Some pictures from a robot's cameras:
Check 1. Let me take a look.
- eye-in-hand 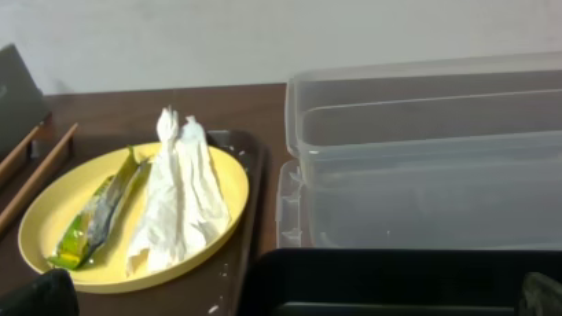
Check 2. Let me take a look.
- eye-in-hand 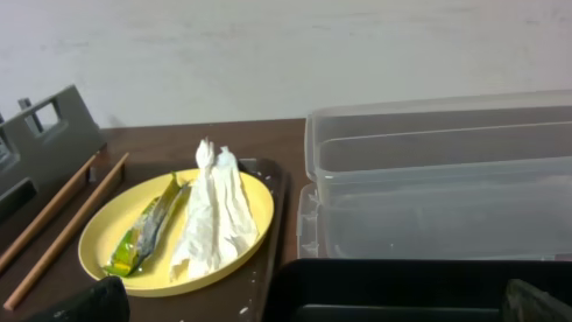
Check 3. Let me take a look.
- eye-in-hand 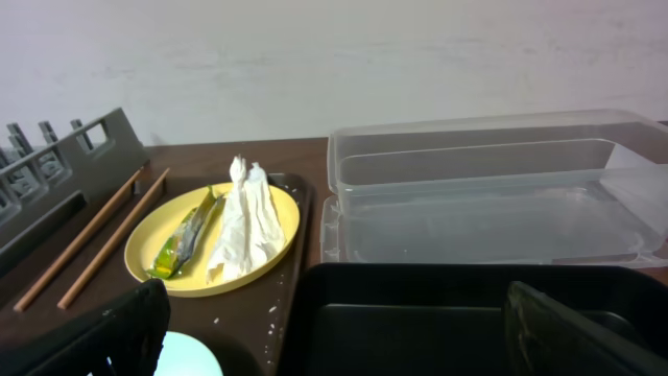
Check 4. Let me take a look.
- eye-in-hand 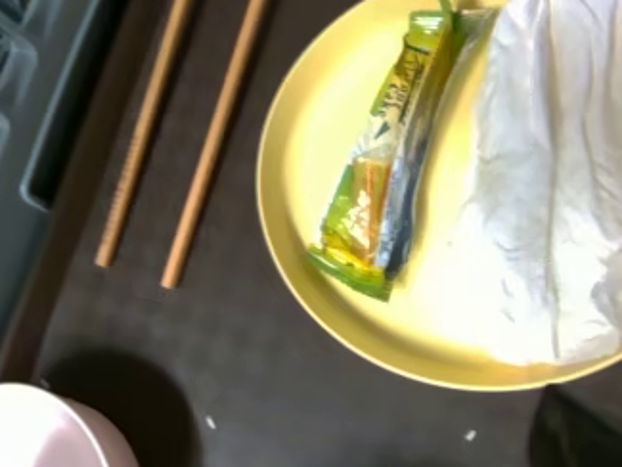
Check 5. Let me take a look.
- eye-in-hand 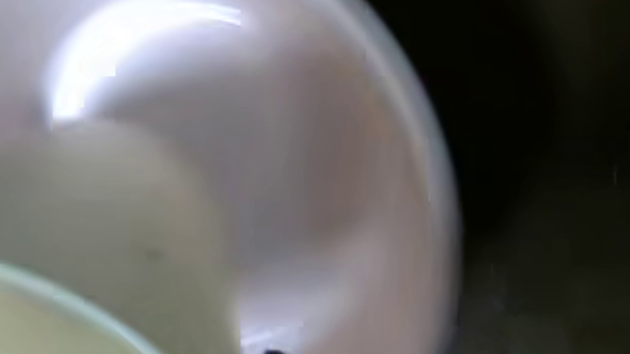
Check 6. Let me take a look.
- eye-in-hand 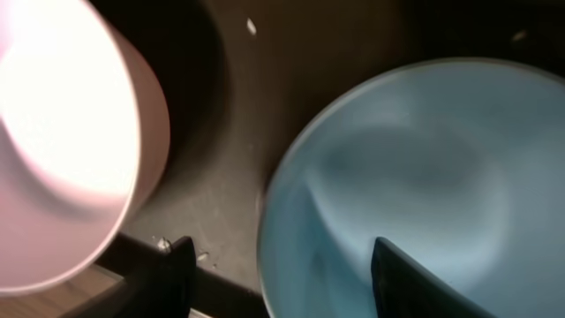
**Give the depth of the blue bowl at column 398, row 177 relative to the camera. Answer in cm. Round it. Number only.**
13

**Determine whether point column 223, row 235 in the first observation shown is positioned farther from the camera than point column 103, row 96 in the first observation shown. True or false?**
False.

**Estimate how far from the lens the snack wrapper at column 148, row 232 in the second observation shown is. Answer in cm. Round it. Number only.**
37

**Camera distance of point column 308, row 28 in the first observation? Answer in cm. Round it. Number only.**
56

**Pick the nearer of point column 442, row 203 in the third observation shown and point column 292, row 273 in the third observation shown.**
point column 442, row 203 in the third observation shown

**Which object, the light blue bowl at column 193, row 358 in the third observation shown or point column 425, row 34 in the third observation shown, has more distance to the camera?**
point column 425, row 34 in the third observation shown

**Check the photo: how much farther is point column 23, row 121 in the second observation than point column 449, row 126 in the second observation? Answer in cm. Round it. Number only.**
10

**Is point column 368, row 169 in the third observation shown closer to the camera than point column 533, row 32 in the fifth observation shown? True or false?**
False.

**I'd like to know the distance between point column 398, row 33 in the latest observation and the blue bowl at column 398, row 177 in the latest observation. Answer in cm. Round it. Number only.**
6

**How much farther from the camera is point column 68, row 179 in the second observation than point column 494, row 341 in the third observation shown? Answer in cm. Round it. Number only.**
26

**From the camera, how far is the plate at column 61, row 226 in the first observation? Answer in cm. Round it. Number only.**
37

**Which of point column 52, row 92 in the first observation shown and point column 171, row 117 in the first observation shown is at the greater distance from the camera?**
point column 52, row 92 in the first observation shown

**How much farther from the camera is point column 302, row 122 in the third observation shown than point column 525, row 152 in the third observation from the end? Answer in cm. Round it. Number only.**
34

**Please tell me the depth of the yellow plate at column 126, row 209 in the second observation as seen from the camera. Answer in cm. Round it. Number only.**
41

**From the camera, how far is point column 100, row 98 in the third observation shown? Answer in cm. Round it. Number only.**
59

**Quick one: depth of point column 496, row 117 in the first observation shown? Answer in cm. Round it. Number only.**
38

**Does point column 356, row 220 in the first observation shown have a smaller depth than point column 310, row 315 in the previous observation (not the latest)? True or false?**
False.

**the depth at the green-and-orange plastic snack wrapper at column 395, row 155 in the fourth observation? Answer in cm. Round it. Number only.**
28

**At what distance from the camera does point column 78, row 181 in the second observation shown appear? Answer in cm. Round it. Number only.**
48

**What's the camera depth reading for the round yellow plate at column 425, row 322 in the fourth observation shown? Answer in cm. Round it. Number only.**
28

